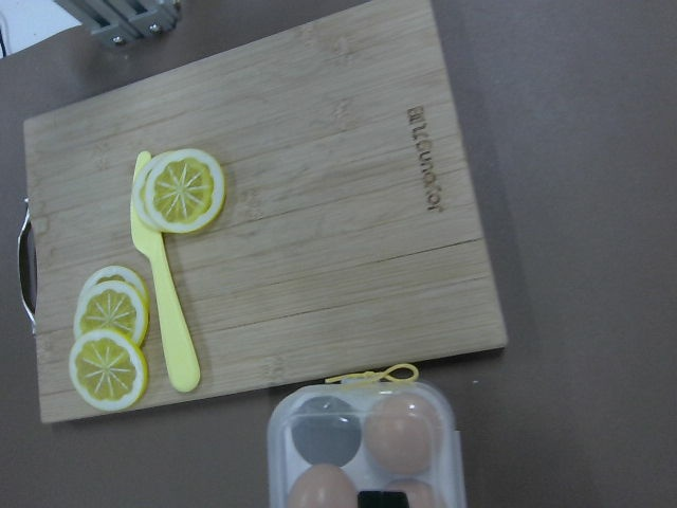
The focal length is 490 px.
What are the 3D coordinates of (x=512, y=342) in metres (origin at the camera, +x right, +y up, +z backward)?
(0.104, -0.054, -0.294)

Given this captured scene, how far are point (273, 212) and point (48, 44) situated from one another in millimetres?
272

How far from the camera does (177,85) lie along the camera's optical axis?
1.208 ft

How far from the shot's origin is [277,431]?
29.5 cm

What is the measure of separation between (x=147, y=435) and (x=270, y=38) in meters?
0.296

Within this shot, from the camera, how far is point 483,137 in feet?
1.030

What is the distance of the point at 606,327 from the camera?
11.13 inches

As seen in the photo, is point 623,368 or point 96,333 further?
point 96,333

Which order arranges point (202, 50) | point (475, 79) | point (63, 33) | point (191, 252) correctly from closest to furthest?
1. point (475, 79)
2. point (191, 252)
3. point (202, 50)
4. point (63, 33)

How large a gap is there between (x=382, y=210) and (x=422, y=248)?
0.036 metres

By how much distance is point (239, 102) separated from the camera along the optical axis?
0.352 meters

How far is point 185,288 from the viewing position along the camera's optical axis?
341 millimetres

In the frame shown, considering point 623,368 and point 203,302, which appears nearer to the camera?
point 623,368

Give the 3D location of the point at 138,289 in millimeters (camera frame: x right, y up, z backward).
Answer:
(-142, -26, -345)

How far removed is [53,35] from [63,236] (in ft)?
0.609

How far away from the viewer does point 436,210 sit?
0.993 ft

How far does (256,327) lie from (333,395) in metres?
0.071

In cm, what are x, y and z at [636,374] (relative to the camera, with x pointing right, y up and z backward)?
(16.7, -6.9, -27.6)

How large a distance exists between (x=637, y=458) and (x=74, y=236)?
40.2cm

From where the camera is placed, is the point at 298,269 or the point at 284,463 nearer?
the point at 284,463

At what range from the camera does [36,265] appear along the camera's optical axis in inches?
14.91

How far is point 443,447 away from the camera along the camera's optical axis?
10.30 inches

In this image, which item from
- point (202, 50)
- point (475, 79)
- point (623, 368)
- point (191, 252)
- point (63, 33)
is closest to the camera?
point (623, 368)
